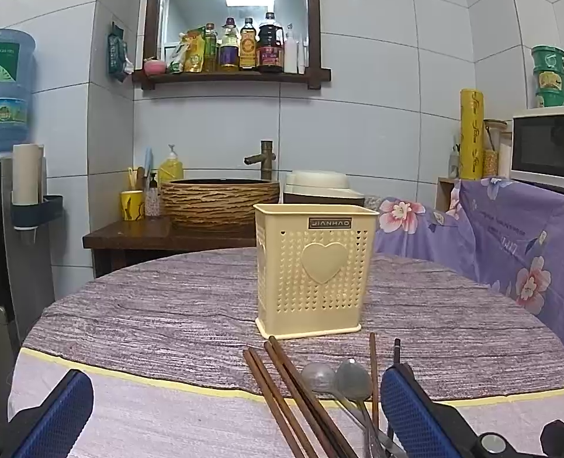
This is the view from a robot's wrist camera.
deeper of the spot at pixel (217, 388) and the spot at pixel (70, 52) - The spot at pixel (70, 52).
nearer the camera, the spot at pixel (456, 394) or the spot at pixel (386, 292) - The spot at pixel (456, 394).
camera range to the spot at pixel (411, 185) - 146 cm.
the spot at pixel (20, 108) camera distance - 81 cm.
